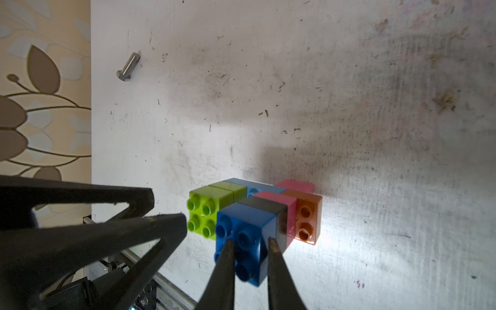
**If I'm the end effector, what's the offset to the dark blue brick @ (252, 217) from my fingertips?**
It needs 0.1 cm to the left, 1.1 cm up and 1.2 cm forward.

